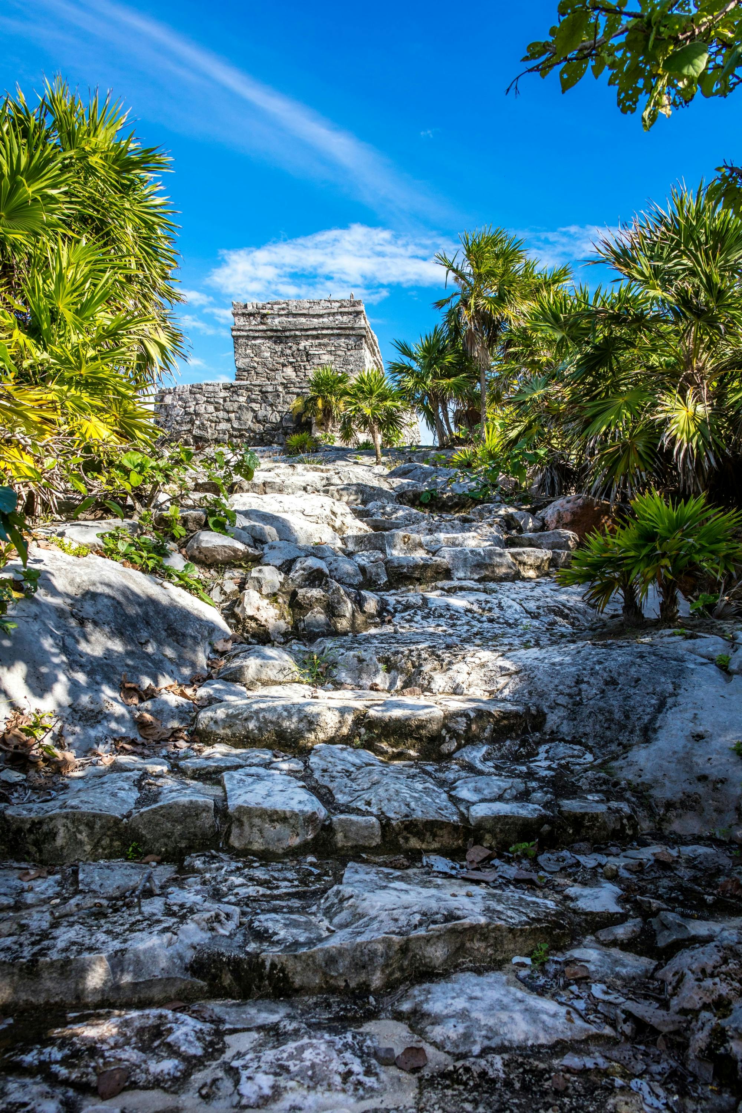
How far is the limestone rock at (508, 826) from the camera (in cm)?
225.0
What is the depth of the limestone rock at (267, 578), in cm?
447.7
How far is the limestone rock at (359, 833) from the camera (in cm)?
219.9
